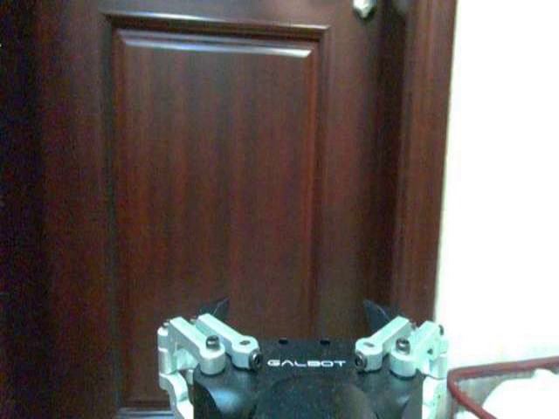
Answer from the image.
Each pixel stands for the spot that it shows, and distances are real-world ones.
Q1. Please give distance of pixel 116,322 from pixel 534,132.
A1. roughly 863 millimeters

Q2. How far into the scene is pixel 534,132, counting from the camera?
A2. roughly 516 millimeters

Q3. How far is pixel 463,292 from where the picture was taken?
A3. roughly 525 millimeters

